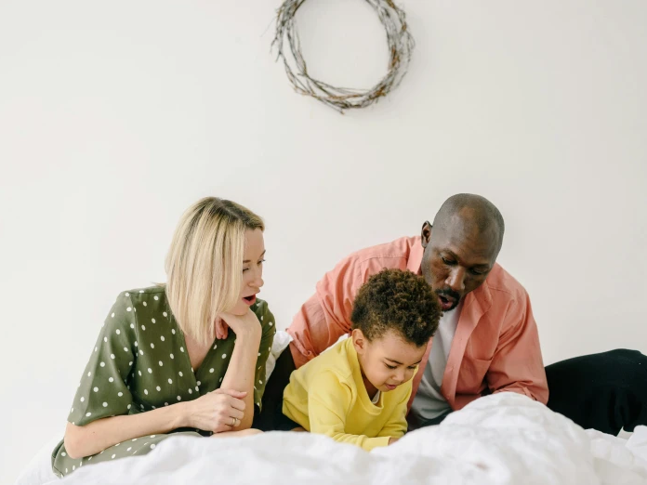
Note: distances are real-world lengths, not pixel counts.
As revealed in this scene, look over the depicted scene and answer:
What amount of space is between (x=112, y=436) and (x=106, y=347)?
0.18m

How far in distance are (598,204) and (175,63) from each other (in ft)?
4.99

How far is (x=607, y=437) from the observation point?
1.30 m

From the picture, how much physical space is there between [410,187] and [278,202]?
0.45m

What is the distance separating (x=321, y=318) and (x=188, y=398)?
17.3 inches

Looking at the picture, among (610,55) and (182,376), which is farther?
(610,55)

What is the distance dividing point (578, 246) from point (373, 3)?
1101mm

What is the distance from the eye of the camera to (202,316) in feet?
4.74

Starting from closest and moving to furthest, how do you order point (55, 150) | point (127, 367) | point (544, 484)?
point (544, 484)
point (127, 367)
point (55, 150)

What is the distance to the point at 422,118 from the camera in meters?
2.26

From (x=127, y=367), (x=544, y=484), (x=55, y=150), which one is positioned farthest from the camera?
(x=55, y=150)

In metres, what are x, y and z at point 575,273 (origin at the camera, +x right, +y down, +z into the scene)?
(0.90, 0.11, 2.36)

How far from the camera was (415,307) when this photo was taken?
1.43m

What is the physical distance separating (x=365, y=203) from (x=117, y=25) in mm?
981

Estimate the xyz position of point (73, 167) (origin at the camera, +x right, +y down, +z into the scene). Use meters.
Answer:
(-0.80, -0.24, 2.15)

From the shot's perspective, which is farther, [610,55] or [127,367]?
[610,55]

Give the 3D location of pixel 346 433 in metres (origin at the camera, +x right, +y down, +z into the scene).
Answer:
(0.05, 0.41, 1.44)

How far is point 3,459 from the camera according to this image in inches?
86.1

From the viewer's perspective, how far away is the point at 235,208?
4.85 ft

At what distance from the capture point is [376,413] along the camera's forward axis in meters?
1.51

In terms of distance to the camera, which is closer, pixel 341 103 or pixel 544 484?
pixel 544 484

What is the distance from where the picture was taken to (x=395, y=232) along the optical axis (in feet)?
7.48

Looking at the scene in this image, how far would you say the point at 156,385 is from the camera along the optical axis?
1.45m
